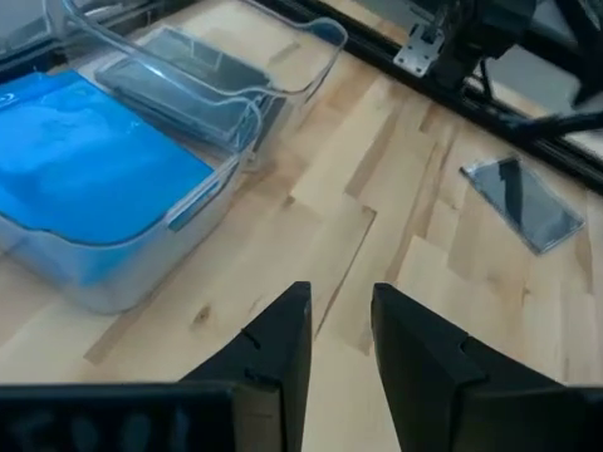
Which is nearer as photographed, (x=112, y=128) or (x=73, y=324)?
(x=73, y=324)

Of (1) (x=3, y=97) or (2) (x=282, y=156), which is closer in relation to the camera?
(1) (x=3, y=97)

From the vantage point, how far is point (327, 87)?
55.4 centimetres

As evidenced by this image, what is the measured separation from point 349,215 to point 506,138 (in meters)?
0.352

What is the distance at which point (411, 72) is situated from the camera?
61.5 centimetres

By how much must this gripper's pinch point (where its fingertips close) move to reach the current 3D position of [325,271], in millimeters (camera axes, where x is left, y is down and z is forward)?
(-10, 21, 259)

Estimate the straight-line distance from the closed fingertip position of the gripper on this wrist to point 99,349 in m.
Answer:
0.230

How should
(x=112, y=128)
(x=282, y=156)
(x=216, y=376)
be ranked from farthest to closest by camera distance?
(x=282, y=156) → (x=112, y=128) → (x=216, y=376)

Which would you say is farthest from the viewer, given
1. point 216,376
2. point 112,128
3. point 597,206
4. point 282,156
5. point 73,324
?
point 597,206

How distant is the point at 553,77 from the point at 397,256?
2.379ft

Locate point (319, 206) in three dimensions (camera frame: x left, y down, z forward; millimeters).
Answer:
(-19, -20, 415)

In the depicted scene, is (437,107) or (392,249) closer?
(392,249)

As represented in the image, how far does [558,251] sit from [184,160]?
44.7cm

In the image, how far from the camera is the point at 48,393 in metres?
0.036

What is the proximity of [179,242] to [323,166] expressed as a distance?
197 mm

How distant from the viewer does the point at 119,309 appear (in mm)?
291

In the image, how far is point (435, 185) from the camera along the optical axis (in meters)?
0.496

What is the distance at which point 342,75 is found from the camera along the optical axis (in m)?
0.585

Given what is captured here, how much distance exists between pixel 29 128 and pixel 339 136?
31.6cm

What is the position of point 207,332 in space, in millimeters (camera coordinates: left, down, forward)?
(70, 79, 303)

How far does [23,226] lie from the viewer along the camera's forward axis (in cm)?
26.5

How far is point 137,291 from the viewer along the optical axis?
0.975 ft

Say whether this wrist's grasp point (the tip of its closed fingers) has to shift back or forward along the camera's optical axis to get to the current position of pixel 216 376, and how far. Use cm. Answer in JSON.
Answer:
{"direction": "back", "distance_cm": 4.9}

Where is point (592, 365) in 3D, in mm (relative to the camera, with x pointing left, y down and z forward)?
(-290, 140, 395)

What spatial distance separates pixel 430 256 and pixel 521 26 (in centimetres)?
32.2

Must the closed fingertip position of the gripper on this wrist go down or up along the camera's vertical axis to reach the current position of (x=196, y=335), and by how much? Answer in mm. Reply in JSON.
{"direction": "down", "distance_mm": 60}

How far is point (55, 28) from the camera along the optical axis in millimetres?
430
